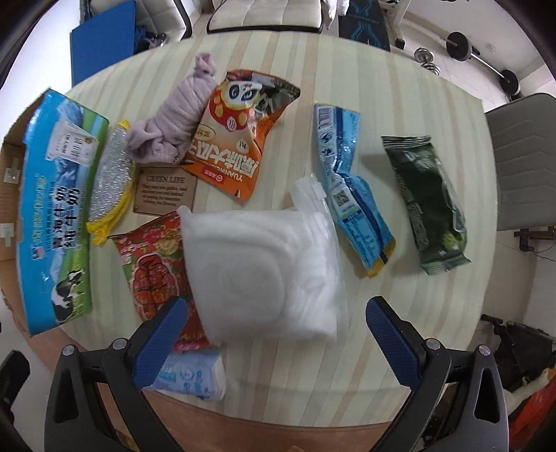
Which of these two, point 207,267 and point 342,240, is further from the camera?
point 342,240

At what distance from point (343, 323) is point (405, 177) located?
0.429ft

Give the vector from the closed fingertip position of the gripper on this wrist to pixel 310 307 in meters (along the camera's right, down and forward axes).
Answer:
(0.021, 0.012, 0.009)

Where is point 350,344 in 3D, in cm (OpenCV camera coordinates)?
(6.6, 9.7, 16.7)

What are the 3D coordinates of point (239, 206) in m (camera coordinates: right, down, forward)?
(-0.031, -0.024, 0.170)

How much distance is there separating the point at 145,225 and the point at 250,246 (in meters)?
0.115

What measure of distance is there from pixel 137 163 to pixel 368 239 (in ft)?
0.748

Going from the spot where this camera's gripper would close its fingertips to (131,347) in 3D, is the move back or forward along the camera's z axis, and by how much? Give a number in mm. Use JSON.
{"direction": "back", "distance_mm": 69}

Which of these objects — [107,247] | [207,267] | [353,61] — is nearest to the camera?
[207,267]

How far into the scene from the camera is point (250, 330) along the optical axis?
0.463 ft

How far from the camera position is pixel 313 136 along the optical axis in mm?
163

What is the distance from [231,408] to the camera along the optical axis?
179 mm

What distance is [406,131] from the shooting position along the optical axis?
0.157 meters

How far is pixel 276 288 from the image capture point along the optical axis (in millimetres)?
132

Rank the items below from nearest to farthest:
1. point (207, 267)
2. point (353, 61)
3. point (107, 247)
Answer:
1. point (207, 267)
2. point (353, 61)
3. point (107, 247)

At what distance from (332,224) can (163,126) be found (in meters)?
0.172

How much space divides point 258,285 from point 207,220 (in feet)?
0.173

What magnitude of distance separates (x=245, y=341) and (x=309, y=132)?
0.191 meters

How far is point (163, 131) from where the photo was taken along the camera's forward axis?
0.514 feet

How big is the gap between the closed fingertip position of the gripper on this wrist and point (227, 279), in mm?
35

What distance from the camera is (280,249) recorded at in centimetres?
13.0

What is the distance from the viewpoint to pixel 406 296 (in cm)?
16.2

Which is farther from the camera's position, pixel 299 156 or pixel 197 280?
pixel 299 156

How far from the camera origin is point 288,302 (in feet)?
0.438

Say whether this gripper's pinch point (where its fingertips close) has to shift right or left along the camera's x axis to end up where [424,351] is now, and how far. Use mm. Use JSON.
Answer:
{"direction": "right", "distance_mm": 56}

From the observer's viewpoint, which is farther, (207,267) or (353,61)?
(353,61)

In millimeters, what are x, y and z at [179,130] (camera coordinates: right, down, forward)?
(-88, -95, 161)
